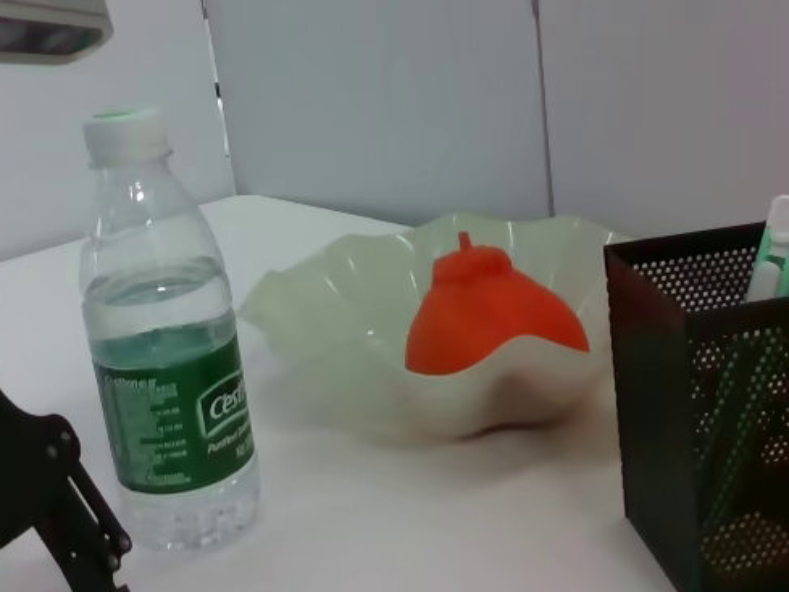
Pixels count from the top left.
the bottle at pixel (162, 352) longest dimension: 0.176 m
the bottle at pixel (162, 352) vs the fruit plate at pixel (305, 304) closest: the bottle
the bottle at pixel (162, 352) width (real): 0.058 m
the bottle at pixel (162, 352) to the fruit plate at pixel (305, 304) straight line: 0.191 m
